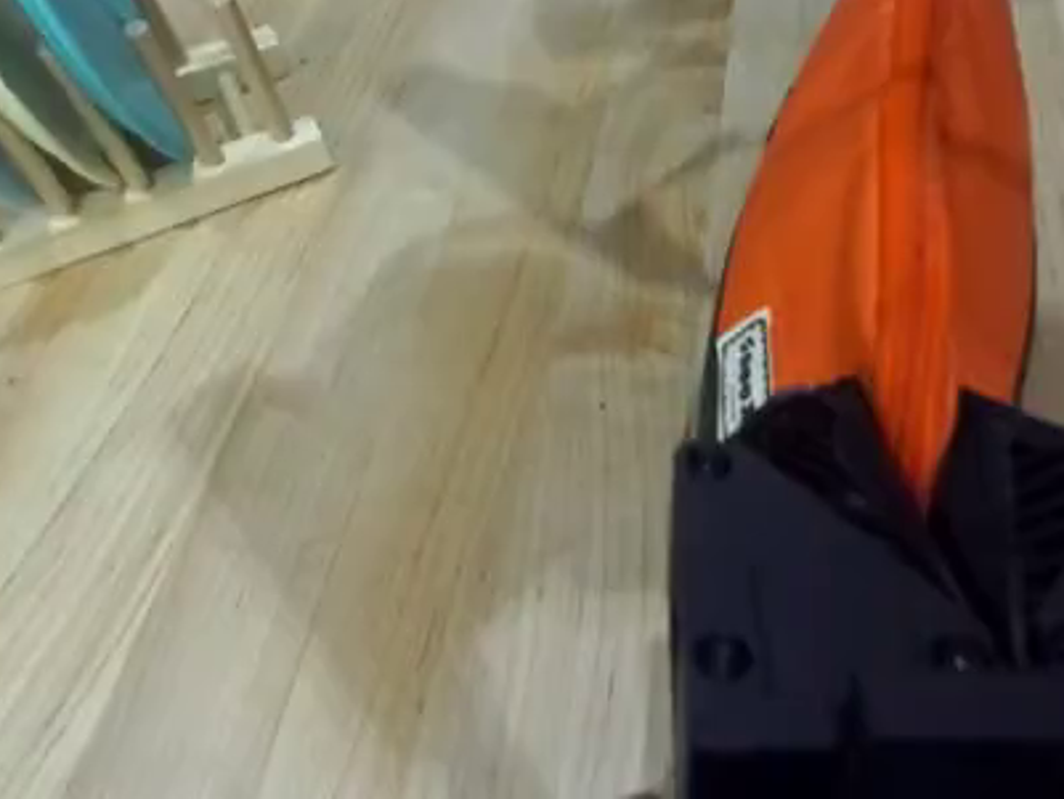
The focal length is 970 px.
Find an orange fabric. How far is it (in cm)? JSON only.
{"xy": [882, 250], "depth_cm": 19.6}
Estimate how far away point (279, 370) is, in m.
0.305
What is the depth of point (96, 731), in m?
0.238
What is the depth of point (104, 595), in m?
0.260
